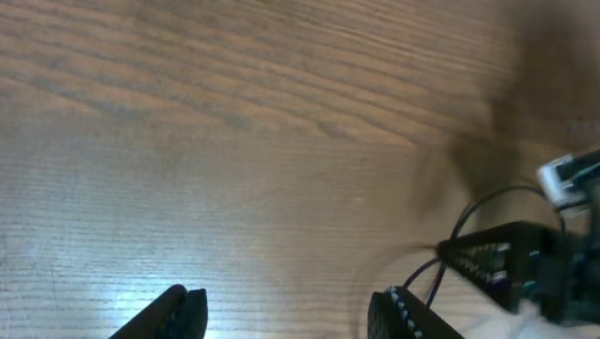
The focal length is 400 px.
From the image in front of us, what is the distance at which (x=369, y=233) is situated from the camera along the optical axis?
0.370 meters

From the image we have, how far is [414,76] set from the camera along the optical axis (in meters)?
0.366

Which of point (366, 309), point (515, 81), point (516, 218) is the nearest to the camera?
point (366, 309)

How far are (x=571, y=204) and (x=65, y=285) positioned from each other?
384 mm

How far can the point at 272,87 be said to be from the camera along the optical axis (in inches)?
12.45

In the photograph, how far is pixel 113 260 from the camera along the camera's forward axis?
28.8 cm

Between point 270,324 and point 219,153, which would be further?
point 270,324

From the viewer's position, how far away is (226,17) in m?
0.296

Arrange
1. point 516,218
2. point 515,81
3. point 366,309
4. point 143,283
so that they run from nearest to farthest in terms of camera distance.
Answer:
point 366,309 < point 143,283 < point 515,81 < point 516,218

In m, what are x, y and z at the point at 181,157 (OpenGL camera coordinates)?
(-0.090, 0.009, -0.297)

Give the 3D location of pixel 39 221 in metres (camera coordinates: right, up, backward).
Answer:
(-0.180, -0.036, -0.266)

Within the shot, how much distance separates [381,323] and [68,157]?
0.868 ft

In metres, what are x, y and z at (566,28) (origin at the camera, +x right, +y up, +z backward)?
(0.287, 0.152, -0.431)

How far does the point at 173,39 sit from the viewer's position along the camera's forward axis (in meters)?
0.284

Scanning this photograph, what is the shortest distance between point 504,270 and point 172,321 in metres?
0.287

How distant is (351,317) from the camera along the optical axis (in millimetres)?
375

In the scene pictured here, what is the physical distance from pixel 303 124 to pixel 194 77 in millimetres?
96

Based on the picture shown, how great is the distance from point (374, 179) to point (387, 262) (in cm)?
8.4

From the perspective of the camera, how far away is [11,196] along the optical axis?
25.8 cm

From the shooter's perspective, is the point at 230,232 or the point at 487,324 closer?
the point at 230,232

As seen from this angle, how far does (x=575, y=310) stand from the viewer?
0.277m

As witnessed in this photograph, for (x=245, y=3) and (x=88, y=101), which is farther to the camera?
(x=245, y=3)

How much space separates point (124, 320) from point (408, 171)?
0.898ft
